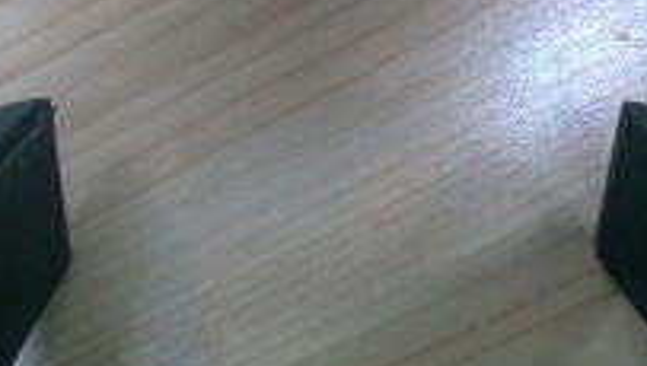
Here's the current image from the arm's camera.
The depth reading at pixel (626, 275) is 8.9 cm.
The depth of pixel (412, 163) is 10.6 cm.
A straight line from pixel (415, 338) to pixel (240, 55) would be 5.2 cm long.
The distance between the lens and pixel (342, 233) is 10.1 cm.
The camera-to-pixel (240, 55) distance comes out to 11.1 cm.
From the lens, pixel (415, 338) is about 9.6 cm away.
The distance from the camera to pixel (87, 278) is 9.6 cm.
